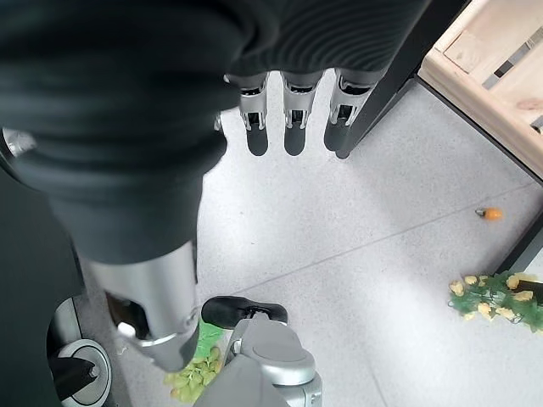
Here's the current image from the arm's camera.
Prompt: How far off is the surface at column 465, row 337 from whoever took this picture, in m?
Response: 0.594

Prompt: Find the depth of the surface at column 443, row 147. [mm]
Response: 673

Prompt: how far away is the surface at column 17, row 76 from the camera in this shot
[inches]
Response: 1.7

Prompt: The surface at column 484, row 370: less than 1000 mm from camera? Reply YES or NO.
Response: YES

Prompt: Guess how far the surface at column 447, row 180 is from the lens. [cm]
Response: 65.7

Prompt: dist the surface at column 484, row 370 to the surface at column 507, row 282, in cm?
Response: 21.0

